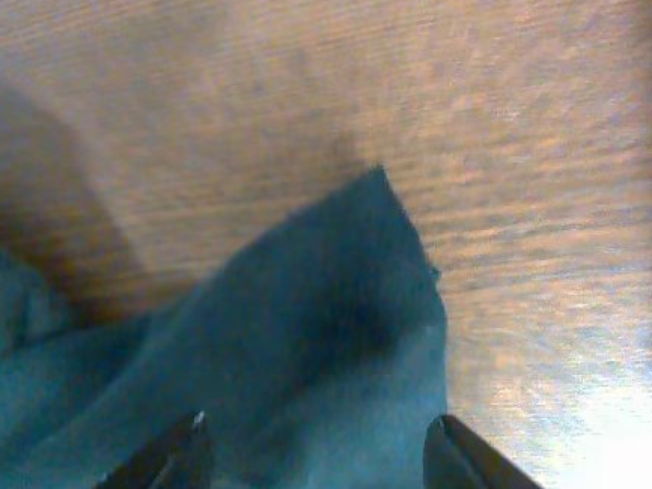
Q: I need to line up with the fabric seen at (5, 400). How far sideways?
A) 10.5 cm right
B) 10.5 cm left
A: B
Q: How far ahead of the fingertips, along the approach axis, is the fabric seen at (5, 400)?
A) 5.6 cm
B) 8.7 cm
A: A
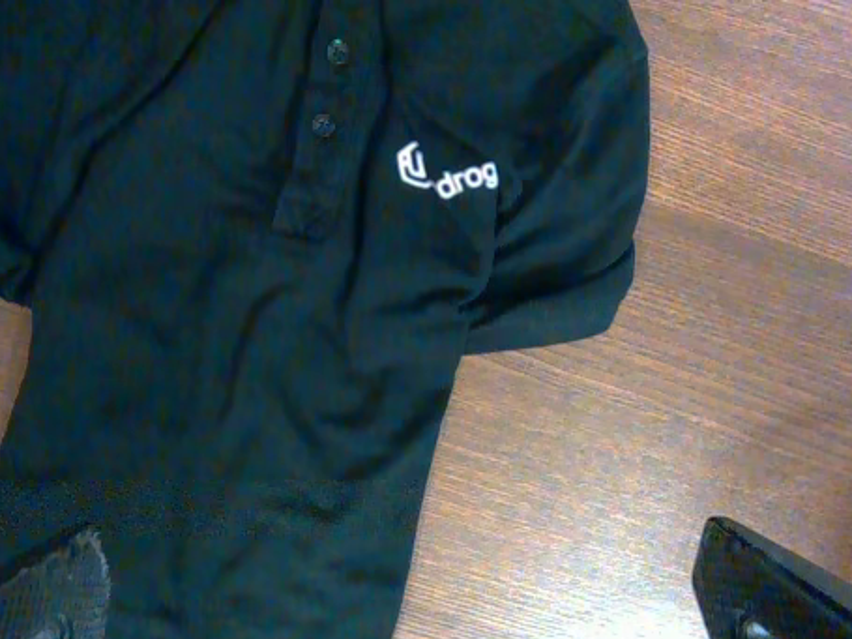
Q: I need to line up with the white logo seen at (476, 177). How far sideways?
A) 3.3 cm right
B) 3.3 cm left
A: A
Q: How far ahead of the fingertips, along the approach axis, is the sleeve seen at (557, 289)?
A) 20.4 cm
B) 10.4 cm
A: A
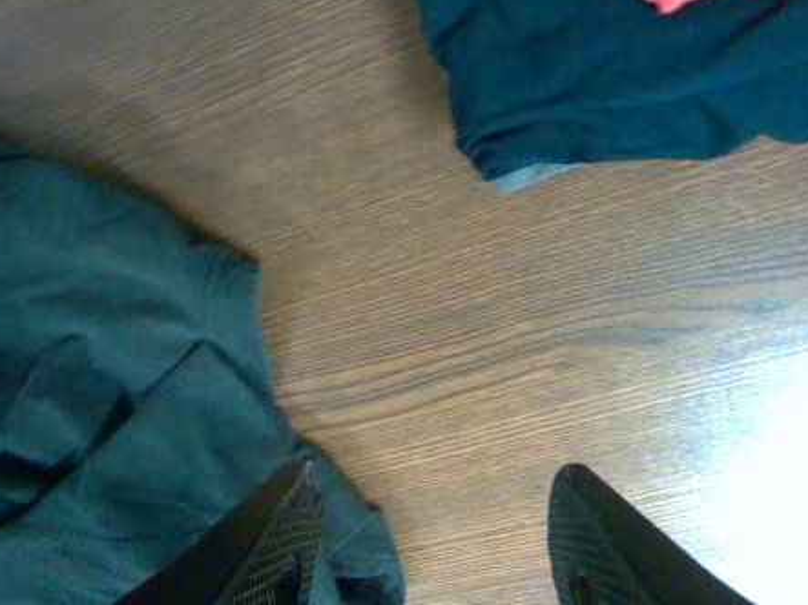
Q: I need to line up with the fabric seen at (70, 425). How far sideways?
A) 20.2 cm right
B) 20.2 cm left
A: B
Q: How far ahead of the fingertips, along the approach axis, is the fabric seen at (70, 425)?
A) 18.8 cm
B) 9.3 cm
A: A
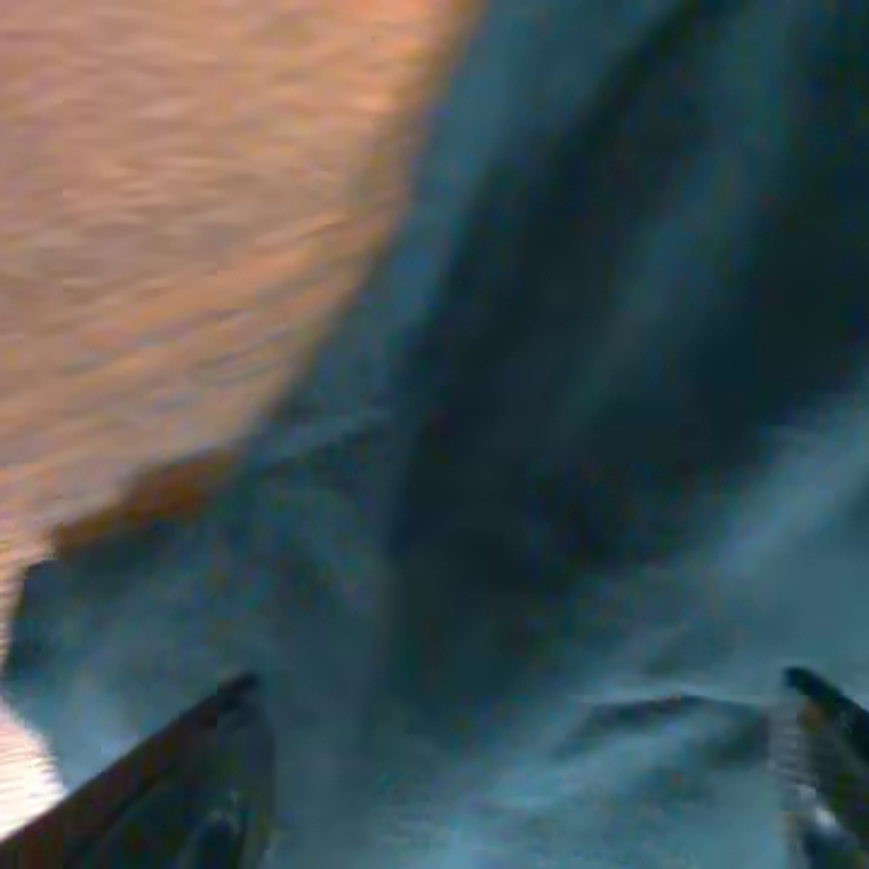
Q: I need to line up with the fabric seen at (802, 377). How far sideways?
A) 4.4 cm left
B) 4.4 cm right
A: B
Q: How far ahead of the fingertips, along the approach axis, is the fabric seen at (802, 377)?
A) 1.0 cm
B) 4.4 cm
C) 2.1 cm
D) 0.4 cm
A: B
